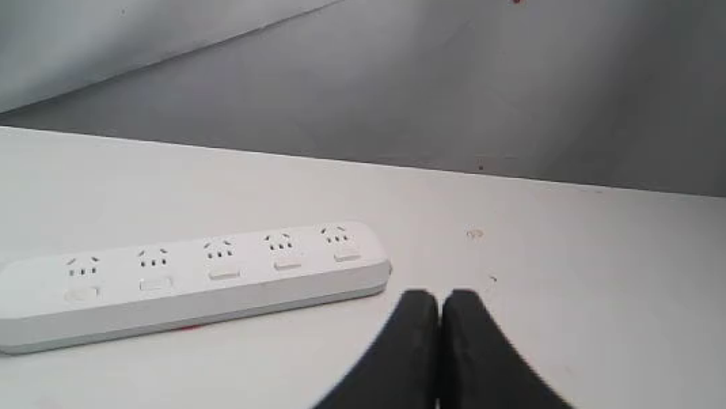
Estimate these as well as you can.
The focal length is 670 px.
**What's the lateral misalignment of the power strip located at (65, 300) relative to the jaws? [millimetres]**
217mm left

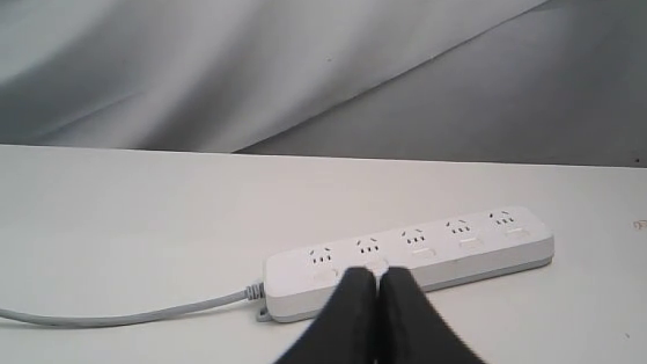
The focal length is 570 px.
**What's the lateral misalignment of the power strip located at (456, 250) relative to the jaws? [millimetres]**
73mm right

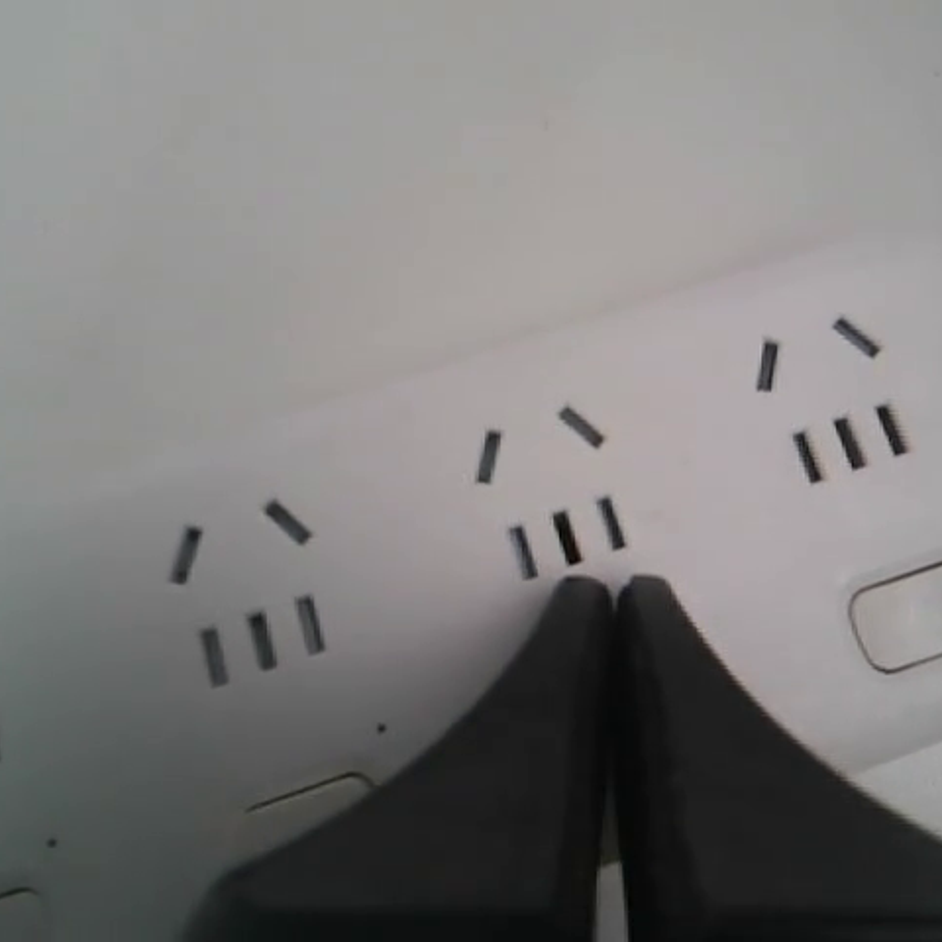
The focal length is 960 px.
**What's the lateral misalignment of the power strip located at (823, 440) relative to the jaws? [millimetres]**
32mm right

